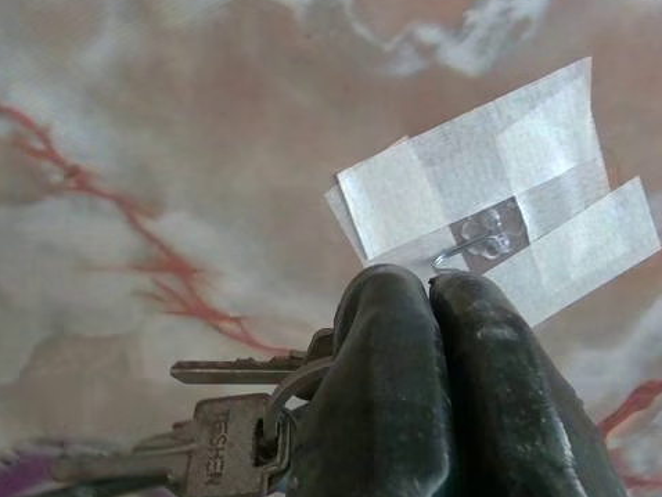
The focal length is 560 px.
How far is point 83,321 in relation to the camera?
208mm

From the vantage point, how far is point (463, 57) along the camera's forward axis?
18.1 centimetres

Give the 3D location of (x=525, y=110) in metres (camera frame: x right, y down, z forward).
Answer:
(0.068, -0.048, 0.190)

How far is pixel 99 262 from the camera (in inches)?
7.84

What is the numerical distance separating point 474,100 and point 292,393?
126mm

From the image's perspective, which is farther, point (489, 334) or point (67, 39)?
point (67, 39)

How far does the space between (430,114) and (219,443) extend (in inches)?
4.80

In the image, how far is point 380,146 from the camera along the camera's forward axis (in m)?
0.19

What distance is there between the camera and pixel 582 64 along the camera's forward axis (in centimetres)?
18.5

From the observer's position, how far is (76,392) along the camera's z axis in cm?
22.1

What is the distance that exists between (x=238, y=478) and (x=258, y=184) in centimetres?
10.5

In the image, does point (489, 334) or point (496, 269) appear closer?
point (489, 334)

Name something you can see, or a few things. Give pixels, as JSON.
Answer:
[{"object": "clear taped hook", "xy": [486, 233]}]

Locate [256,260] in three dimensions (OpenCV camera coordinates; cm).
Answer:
(-2.7, 0.5, 20.4)

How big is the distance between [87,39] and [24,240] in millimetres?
71

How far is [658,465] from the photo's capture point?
264 mm

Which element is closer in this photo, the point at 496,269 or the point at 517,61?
the point at 517,61

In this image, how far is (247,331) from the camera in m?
0.22
